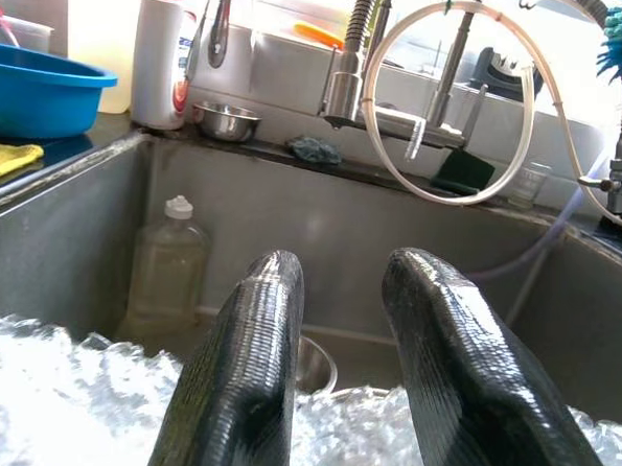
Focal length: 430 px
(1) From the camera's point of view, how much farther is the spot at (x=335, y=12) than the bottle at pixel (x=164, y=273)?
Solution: About 8 centimetres
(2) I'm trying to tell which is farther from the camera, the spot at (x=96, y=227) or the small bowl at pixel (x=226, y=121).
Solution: The small bowl at pixel (x=226, y=121)
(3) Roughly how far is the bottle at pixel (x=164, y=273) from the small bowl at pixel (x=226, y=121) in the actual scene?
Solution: About 19 centimetres
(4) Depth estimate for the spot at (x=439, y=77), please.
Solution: About 52 centimetres
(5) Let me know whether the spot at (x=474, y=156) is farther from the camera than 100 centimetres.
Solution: No
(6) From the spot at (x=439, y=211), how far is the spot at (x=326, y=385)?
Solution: About 26 centimetres
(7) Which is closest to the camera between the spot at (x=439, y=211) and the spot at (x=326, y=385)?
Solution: The spot at (x=326, y=385)
